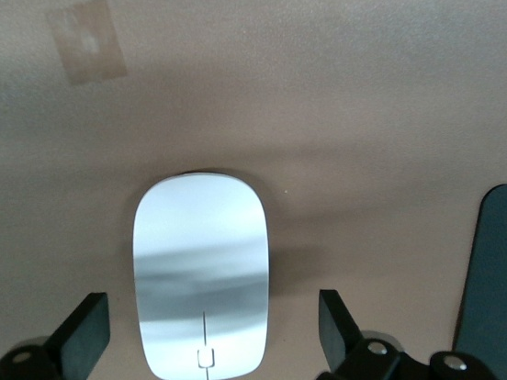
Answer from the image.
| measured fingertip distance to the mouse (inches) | 0.6 |
